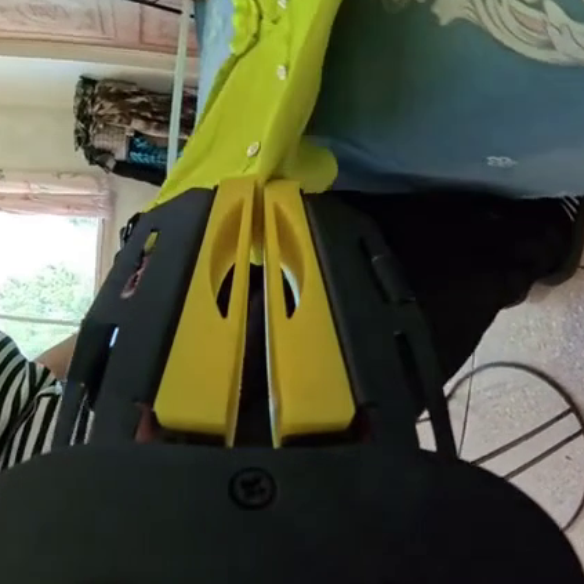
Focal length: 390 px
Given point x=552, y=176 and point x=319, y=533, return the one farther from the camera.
point x=552, y=176
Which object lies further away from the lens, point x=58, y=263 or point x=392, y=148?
point x=58, y=263
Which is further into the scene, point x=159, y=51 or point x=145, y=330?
point x=159, y=51
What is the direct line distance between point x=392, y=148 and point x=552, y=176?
13.5 cm
